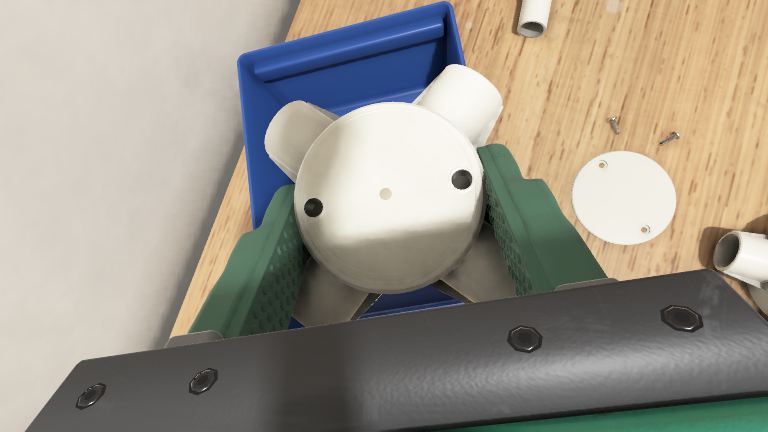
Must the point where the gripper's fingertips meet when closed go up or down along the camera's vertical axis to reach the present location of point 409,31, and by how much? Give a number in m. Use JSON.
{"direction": "up", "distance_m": 0.096}

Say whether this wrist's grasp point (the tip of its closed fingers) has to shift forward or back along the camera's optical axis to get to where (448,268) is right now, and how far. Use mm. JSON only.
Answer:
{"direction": "back", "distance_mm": 26}

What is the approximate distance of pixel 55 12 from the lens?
7.16 inches

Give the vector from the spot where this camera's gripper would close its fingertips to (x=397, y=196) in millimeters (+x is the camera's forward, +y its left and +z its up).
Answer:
(-21, -1, -4)

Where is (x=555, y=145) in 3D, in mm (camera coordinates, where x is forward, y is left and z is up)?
(283, -121, 50)

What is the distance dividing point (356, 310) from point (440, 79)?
0.087 metres

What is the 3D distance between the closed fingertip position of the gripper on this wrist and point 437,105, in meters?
0.035

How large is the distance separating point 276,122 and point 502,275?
94mm

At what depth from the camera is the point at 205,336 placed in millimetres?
87

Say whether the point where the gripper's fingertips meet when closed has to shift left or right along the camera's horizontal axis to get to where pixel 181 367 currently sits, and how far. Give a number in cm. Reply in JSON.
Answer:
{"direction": "left", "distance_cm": 3.7}

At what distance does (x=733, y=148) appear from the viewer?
0.263m

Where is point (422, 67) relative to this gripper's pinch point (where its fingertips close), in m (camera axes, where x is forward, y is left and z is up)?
(0.126, -0.024, 0.093)

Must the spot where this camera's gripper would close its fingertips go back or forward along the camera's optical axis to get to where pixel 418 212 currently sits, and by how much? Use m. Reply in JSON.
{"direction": "back", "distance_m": 0.024}

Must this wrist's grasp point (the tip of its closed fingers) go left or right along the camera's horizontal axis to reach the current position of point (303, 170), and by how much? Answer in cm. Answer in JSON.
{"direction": "left", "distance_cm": 3.1}

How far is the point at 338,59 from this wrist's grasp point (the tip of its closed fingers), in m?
0.130

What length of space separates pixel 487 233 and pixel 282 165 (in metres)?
0.081

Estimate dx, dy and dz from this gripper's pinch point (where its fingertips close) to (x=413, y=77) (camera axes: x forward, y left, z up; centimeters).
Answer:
(13.7, -1.8, 8.9)

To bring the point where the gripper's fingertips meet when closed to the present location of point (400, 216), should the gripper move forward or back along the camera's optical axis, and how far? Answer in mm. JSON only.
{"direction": "back", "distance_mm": 22}

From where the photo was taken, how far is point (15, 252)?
19.6cm

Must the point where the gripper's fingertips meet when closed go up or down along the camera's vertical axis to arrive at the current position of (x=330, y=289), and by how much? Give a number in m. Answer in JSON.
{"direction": "down", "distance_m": 0.035}
